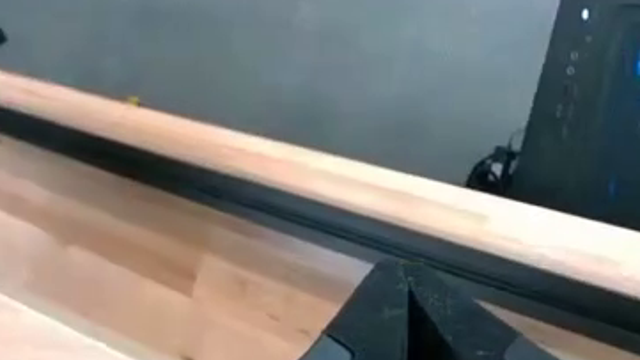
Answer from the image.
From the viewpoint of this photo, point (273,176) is 295mm away.
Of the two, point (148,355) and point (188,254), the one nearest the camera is point (148,355).
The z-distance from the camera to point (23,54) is 1828mm.
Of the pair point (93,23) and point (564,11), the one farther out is point (93,23).
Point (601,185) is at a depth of 488mm.
